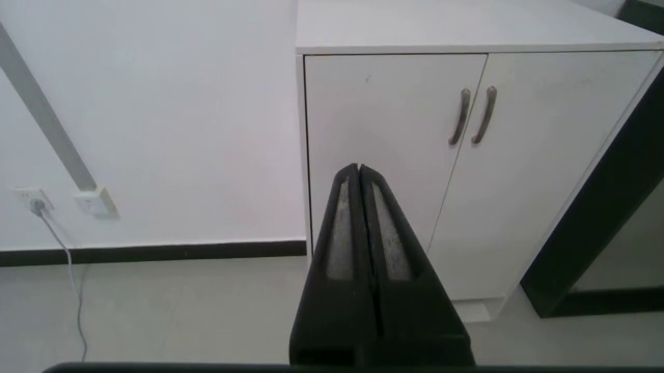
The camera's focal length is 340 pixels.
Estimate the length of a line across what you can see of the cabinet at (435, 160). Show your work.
Real size ≈ 42.1 cm
Edge pixels: (304, 160), (597, 160)
Size in pixels = 597 - 304 = 293 px
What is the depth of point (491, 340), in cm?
80.4
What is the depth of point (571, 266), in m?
0.692
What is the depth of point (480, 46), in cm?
36.4
